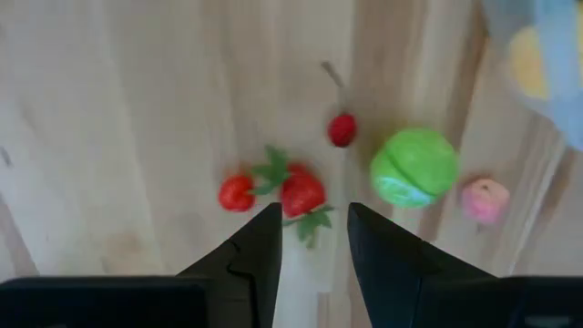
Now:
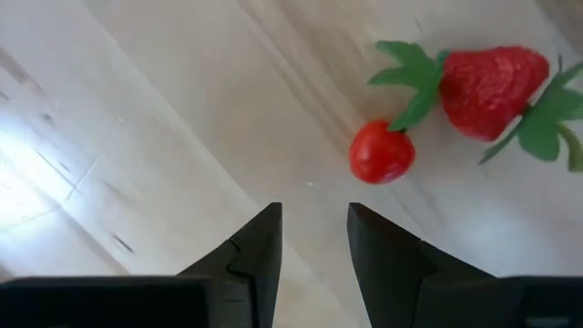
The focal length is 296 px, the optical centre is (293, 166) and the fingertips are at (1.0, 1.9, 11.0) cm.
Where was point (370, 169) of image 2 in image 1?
[226, 203]
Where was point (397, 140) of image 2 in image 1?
[248, 199]
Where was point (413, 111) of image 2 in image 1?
[262, 189]
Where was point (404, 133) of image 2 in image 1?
[253, 196]
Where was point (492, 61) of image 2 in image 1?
[306, 186]
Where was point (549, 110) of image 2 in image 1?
[315, 218]
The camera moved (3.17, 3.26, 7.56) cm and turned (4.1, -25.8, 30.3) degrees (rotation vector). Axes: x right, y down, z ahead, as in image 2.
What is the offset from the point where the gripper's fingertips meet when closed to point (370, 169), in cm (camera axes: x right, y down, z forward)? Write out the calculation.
In image 1: (226, 203)
Lens distortion: small
With the camera's turn undone = (226, 203) rotated by (-4.1, 25.8, -30.3) degrees = (390, 219)
Shift in y = 219 - 169 = 50 px
Pixels from centre = 219 - 166 = 53 px
Depth = (focal length * move down - pixels from centre * move ahead) / shift = (296 * 3.26 - 53 * 7.56) / 50 = (964.96 - 400.68) / 50 = 564.28 / 50 = 11.3 cm
Right of the camera = (x - centre x) * depth / focal length = (370 - 293) * 11.3 / 296 = 2.9 cm
Down from the camera = (y - centre y) * depth / focal length = (169 - 166) * 11.3 / 296 = 0.1 cm
From the fingertips = (right, down, depth) - fingertips = (2.9, 0.1, 11.3) - (1.0, 1.9, 11.0) = (1.9, -1.8, 0.3) cm
Between the fingers? maybe
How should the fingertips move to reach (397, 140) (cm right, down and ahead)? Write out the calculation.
In image 1: (248, 199)
Lens distortion: small
With the camera's turn undone = (248, 199) rotated by (-4.1, 25.8, -30.3) degrees = (409, 205)
Shift in y = 205 - 140 = 65 px
Pixels from centre = 205 - 166 = 39 px
Depth = (focal length * move down - pixels from centre * move ahead) / shift = (296 * 3.26 - 39 * 7.56) / 65 = (964.96 - 294.84) / 65 = 670.12 / 65 = 10.3 cm
Right of the camera = (x - centre x) * depth / focal length = (397 - 293) * 10.3 / 296 = 3.6 cm
Down from the camera = (y - centre y) * depth / focal length = (140 - 166) * 10.3 / 296 = -0.9 cm
From the fingertips = (right, down, depth) - fingertips = (3.6, -0.9, 10.3) - (1.0, 1.9, 11.0) = (2.6, -2.8, -0.7) cm
Between the fingers? no
